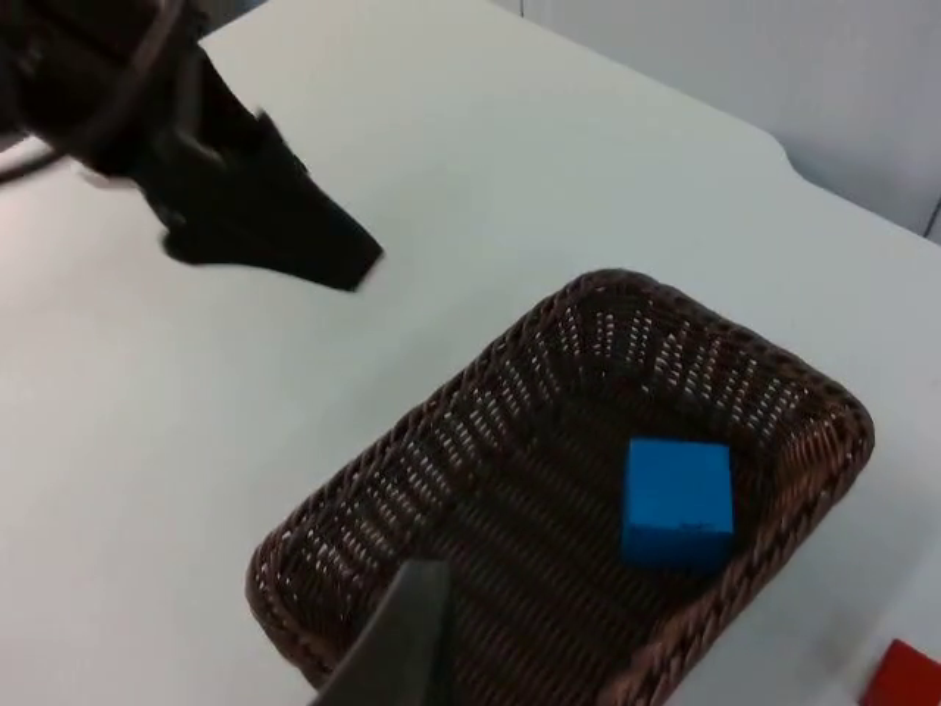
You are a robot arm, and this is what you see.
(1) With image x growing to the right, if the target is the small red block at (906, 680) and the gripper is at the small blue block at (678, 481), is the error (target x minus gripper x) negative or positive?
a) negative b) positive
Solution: b)
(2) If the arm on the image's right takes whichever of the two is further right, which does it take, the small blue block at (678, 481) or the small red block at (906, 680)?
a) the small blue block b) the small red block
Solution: b)
